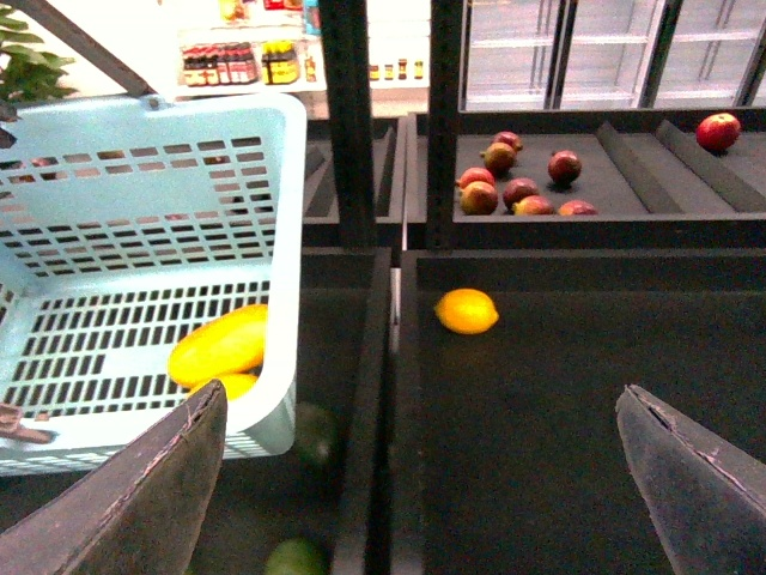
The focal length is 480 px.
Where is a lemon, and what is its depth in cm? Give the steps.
Pixel: (467, 312)
Endpoints: (436, 311), (497, 311)
Size in pixels = 497 - 436 = 61 px
Actual size ≈ 9.6 cm
Depth = focal length × actual size / size in pixels = 480 × 9.6 / 61 = 75.5 cm
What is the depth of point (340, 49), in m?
0.47
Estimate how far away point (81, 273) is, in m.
0.52
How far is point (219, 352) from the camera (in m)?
0.42
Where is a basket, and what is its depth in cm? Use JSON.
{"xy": [150, 210], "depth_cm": 46.9}
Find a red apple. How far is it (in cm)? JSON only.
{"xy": [565, 167], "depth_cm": 109.3}
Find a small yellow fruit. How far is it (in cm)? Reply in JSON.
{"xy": [230, 344], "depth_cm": 42.1}
